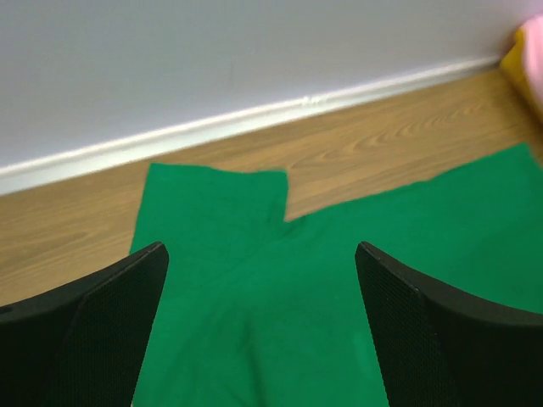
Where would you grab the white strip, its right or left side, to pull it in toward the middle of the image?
Right.
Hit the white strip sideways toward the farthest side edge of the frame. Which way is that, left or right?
Right.
